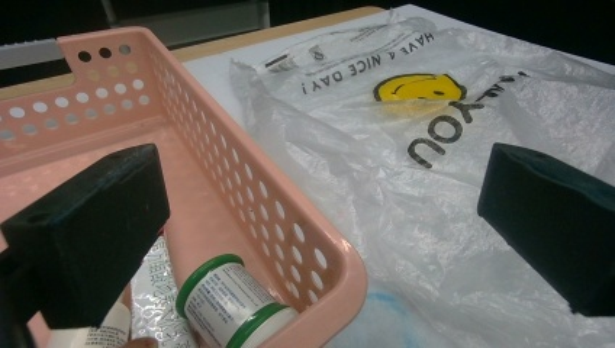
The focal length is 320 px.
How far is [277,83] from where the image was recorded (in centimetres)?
36.8

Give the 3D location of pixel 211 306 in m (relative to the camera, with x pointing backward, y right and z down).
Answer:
(-0.140, -0.043, 0.059)

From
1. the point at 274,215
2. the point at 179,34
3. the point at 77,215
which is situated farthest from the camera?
the point at 179,34

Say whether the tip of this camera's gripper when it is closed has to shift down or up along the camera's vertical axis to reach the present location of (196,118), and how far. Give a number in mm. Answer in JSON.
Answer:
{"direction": "up", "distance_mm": 33}

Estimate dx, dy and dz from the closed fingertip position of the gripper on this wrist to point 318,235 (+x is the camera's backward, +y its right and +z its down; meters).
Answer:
(-0.012, -0.001, 0.028)

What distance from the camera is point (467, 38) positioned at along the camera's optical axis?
0.455 meters

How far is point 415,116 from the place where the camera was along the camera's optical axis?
321 millimetres

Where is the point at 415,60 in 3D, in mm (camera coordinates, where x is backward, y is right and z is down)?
(-422, 145, -154)

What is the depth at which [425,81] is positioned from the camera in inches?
14.73

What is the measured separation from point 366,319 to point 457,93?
0.933ft

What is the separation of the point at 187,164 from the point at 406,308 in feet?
0.643

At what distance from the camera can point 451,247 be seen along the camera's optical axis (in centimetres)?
20.9

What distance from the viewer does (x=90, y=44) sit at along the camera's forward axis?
25.0 centimetres

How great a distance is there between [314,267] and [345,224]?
0.308 ft

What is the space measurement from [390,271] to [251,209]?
0.095 metres

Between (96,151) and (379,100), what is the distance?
0.904 ft

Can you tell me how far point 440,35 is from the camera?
1.478 ft

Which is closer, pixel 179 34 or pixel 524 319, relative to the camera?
pixel 524 319

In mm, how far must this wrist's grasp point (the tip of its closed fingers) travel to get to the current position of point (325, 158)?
167

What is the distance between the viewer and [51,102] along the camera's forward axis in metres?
0.254

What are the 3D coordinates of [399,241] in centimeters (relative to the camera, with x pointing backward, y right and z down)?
(-21.2, 6.2, 4.5)

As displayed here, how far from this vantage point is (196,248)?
0.666ft

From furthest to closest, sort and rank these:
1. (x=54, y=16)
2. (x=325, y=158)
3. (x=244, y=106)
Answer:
(x=54, y=16)
(x=244, y=106)
(x=325, y=158)

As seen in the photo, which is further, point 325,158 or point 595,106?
point 595,106

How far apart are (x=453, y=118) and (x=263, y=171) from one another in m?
0.248

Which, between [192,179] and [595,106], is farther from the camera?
[595,106]

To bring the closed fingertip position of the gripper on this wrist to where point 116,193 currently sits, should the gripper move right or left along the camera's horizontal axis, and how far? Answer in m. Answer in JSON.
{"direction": "left", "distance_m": 0.043}
